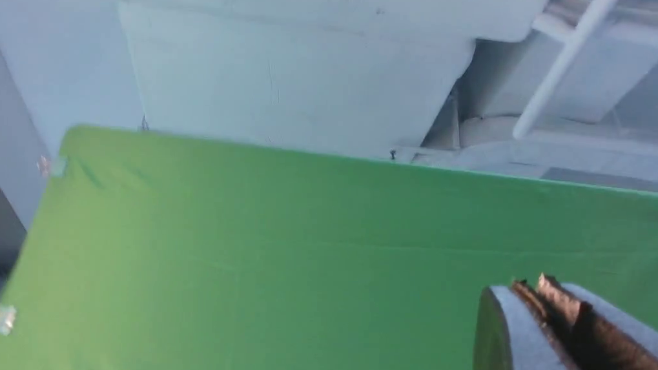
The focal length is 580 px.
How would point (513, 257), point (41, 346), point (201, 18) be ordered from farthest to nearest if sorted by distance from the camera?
point (201, 18) > point (513, 257) > point (41, 346)

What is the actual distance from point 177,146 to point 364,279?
0.34 meters

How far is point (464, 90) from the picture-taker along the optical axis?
9.483 ft

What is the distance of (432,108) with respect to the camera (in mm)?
2572

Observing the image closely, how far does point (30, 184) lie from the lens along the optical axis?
10.779ft

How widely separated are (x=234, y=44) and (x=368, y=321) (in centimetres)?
176.6

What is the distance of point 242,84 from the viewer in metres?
2.51

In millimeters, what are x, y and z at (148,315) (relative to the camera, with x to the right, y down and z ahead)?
(-219, 159, 706)

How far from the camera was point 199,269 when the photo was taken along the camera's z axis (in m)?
0.75

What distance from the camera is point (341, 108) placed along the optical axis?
260.5 cm

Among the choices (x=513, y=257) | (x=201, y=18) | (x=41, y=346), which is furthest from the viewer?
(x=201, y=18)

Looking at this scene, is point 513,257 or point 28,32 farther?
point 28,32

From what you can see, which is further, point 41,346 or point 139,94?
point 139,94

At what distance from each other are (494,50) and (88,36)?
1.74m

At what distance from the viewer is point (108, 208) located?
78.6cm

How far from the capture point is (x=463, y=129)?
2854mm

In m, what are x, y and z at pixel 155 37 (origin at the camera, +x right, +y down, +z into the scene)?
(-0.689, -0.587, 2.293)

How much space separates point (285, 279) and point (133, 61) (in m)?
1.94

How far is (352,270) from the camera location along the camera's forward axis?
78.1cm

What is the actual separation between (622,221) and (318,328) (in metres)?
0.49

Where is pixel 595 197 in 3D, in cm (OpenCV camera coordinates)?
(40.7, 2.0, 90.9)

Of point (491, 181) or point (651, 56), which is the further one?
point (651, 56)

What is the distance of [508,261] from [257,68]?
1.78 m
